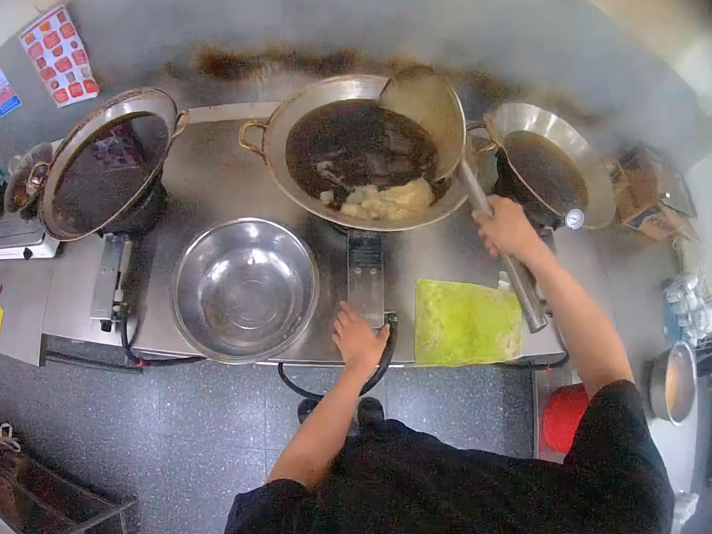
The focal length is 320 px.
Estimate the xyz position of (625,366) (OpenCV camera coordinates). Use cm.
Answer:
(37.9, 13.2, 31.0)

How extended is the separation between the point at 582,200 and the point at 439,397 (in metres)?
1.162

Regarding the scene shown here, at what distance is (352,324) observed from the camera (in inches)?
26.14

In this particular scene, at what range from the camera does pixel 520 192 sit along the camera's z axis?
792 mm

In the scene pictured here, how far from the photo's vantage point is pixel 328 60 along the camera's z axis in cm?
76.6

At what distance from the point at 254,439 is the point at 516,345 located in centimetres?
123.9

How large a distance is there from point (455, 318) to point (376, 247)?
0.912 ft

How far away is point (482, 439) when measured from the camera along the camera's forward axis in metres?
1.404

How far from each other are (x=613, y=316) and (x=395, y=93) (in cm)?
111.2

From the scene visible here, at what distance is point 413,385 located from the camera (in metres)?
1.514

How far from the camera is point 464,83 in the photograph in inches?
32.27

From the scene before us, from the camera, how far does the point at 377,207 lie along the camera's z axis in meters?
0.647

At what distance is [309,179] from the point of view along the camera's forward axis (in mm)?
653

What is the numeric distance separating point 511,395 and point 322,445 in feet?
4.936

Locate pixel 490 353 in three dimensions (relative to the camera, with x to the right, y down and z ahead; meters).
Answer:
(0.350, 0.222, 0.755)

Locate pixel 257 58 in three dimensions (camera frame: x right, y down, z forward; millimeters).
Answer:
(-314, -666, 815)

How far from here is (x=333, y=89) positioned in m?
0.724

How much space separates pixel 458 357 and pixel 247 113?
0.944 metres
